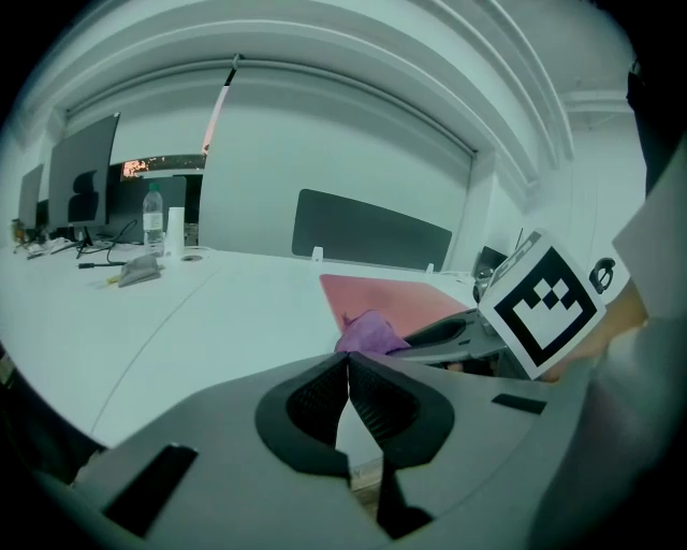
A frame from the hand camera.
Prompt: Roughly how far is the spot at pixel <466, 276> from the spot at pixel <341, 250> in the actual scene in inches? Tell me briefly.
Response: I get 33.4 inches.

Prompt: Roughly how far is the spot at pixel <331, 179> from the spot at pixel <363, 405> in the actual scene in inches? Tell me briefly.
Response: I get 35.0 inches.

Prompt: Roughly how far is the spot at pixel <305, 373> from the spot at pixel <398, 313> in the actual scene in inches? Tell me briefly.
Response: I get 11.5 inches.

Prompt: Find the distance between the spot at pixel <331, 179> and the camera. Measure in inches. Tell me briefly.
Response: The spot at pixel <331, 179> sits about 30.1 inches away.

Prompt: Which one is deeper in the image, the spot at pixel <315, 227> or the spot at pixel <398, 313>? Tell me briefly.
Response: The spot at pixel <315, 227>.

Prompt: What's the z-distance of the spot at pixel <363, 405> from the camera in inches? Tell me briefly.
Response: The depth is 3.4 inches.

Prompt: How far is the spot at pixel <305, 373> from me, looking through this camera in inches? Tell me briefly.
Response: I'd estimate 3.1 inches.

